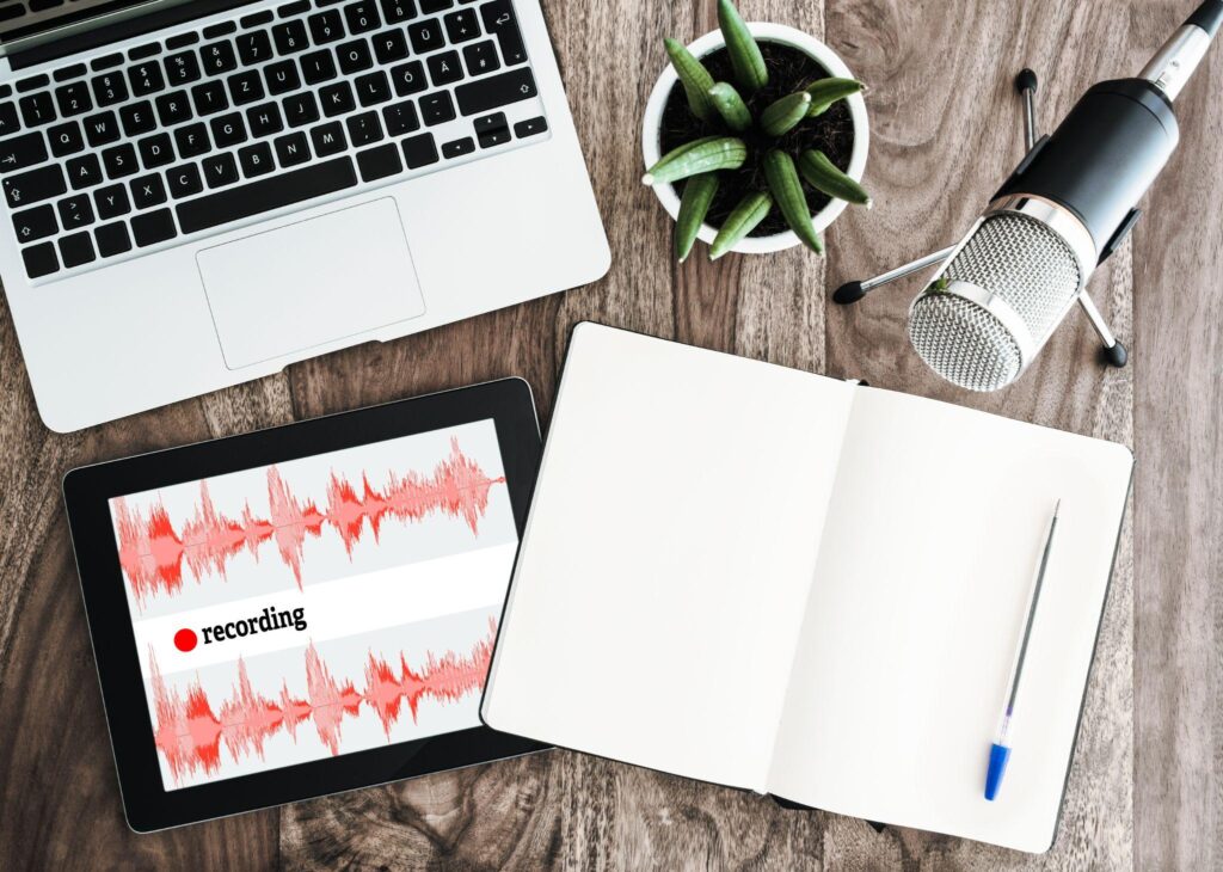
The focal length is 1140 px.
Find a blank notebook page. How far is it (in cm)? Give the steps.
Pixel: (667, 556)
Edge pixels: (619, 757), (714, 354)
Apparent size = sqrt((714 - 619)^2 + (757 - 354)^2) = 414 px
True size ≈ 20.0 cm
Depth = focal length * true size / apparent size = 1140 * 20.0 / 414 = 55.1 cm
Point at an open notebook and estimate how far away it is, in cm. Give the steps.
Pixel: (806, 588)
Edge pixels: (527, 524), (1089, 652)
Apparent size = sqrt((1089 - 527)^2 + (652 - 524)^2) = 576 px
True size ≈ 28.1 cm
Depth = focal length * true size / apparent size = 1140 * 28.1 / 576 = 55.6 cm
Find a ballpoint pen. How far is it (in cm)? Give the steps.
Pixel: (1015, 675)
Edge pixels: (988, 798), (1059, 499)
Apparent size = sqrt((1059 - 988)^2 + (798 - 499)^2) = 307 px
True size ≈ 14.8 cm
Depth = focal length * true size / apparent size = 1140 * 14.8 / 307 = 55.0 cm
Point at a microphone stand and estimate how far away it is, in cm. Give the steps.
Pixel: (940, 256)
Edge pixels: (833, 293), (1131, 228)
Apparent size = sqrt((1131 - 833)^2 + (293 - 228)^2) = 305 px
True size ≈ 15.8 cm
Depth = focal length * true size / apparent size = 1140 * 15.8 / 305 = 59.1 cm
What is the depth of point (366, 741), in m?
0.60
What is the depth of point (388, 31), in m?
0.58
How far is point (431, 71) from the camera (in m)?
0.58
